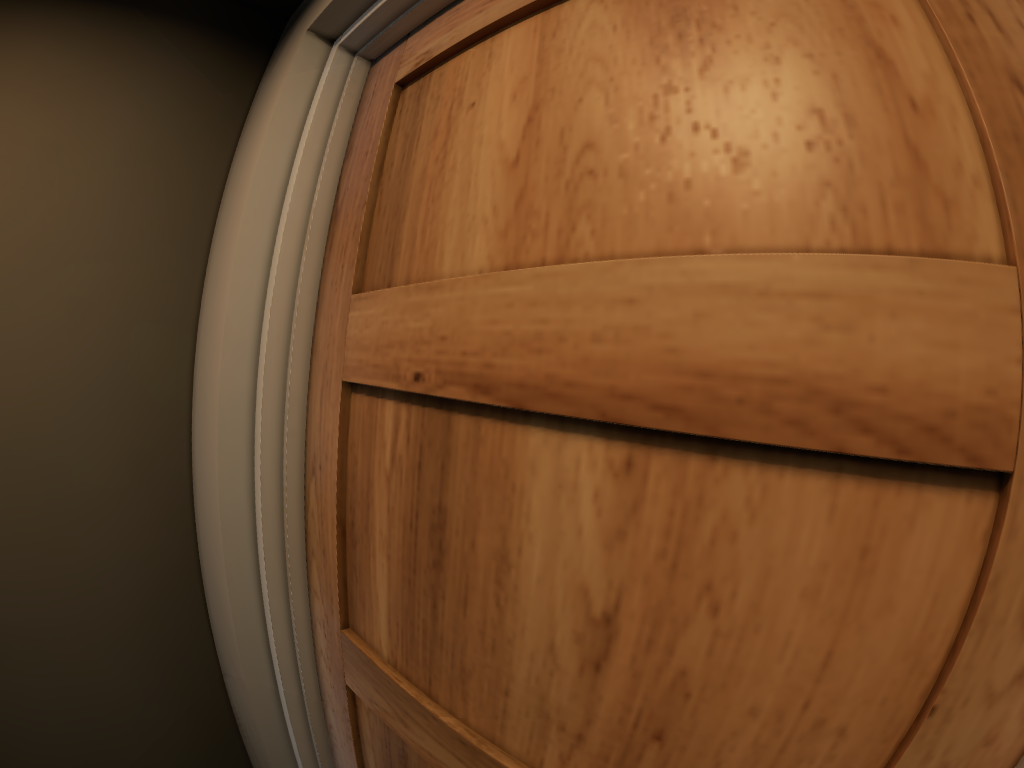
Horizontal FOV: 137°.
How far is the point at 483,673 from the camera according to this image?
321 millimetres

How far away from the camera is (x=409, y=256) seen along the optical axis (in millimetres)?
414

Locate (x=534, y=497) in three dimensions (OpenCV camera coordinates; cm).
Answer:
(1.6, 8.1, 29.8)

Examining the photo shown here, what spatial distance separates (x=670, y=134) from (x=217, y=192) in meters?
0.825

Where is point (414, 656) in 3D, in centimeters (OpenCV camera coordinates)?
(-10.4, 29.2, 38.5)

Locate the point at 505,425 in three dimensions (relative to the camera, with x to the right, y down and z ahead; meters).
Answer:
(-0.005, 0.031, 0.319)

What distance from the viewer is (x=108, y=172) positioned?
1.509 feet

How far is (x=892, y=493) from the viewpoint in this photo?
0.493 feet

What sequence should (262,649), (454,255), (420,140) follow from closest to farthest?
(454,255) < (420,140) < (262,649)

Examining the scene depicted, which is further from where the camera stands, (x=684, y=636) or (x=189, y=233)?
(x=189, y=233)

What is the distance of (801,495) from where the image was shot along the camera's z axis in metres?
0.184

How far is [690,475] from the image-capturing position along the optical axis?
0.743 feet

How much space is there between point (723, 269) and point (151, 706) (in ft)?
4.112

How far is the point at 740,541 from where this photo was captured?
203 millimetres

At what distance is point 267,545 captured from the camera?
0.493 meters

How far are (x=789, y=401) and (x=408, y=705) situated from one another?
18.56 inches

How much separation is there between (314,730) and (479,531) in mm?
607

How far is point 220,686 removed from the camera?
0.657 metres

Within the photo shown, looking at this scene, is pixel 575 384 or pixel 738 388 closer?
pixel 738 388

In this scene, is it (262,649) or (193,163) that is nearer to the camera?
(262,649)

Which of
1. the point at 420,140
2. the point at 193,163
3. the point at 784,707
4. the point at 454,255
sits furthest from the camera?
the point at 193,163

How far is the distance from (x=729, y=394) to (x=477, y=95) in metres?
0.372

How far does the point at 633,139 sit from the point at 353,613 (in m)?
0.588
